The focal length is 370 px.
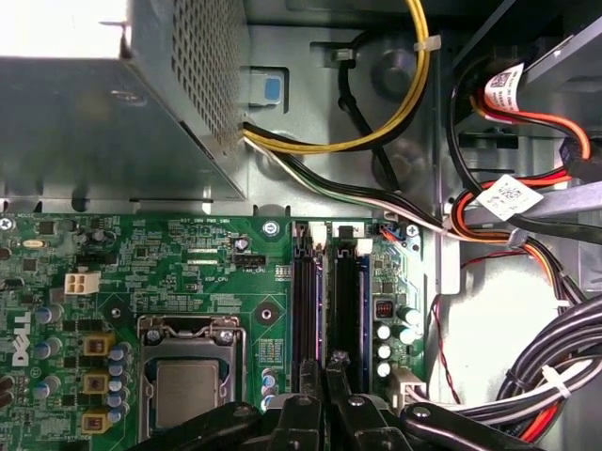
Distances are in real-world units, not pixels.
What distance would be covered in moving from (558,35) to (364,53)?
0.338ft

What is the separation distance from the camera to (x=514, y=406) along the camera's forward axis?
0.457 feet

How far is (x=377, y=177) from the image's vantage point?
8.03 inches

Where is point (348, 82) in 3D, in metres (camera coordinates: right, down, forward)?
(0.027, -0.083, 0.207)

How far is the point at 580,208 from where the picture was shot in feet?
0.342

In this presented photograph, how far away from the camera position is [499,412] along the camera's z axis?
14.1 cm

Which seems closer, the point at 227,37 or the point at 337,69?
the point at 227,37

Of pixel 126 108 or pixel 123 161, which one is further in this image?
pixel 123 161

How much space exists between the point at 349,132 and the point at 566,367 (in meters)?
0.145

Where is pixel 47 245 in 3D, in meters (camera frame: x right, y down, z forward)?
(-0.127, 0.008, 0.186)

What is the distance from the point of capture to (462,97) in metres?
0.168

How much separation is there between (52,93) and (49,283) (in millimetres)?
158

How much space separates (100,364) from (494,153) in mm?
232

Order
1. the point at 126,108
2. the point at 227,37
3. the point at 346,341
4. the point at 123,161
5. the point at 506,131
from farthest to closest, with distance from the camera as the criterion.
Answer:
the point at 506,131 → the point at 346,341 → the point at 227,37 → the point at 123,161 → the point at 126,108

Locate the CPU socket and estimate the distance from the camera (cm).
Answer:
(188, 376), 18.0 cm

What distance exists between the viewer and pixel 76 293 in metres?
0.174

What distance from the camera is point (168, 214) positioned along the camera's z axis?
0.190m

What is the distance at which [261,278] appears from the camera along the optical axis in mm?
189
